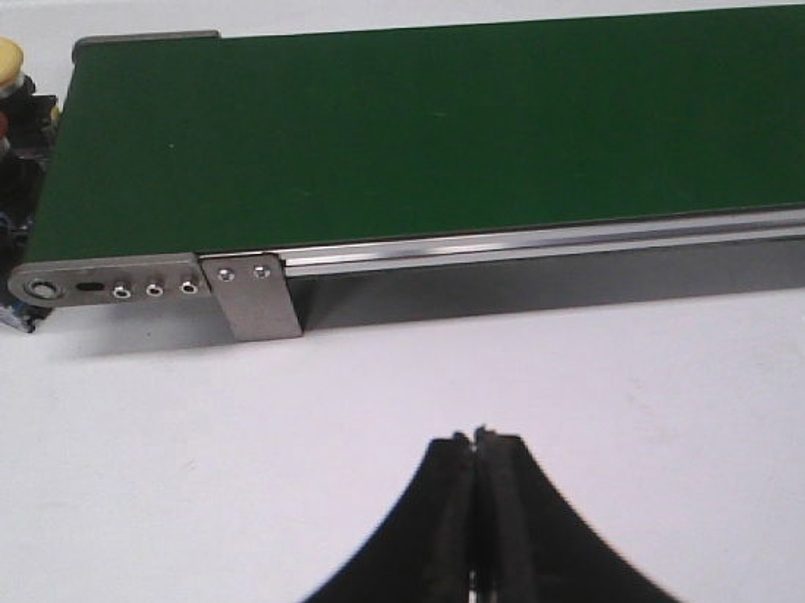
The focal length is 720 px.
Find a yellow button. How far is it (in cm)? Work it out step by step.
Pixel: (10, 55)
Edge pixels: (11, 41), (11, 82)
Size in pixels = 82 - 41 = 41 px
Physical size ≈ 2.1 cm
Depth = focal length × physical size / size in pixels = 720 × 2.1 / 41 = 36.9 cm
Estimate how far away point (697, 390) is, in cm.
36.7
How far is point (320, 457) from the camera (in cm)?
34.1
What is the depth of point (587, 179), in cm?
34.8
